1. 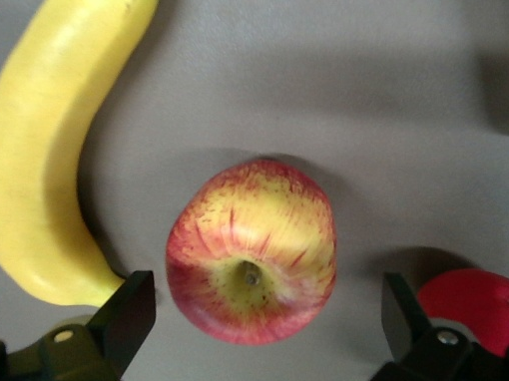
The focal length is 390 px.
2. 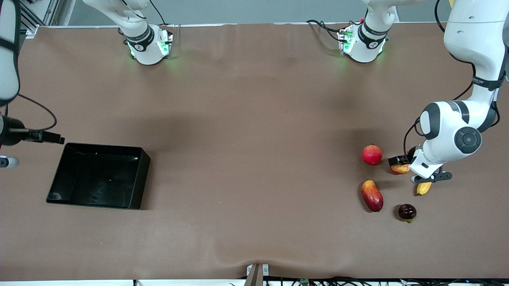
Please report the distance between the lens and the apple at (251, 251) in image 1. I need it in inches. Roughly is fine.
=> 6 in
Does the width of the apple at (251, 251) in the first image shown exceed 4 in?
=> No
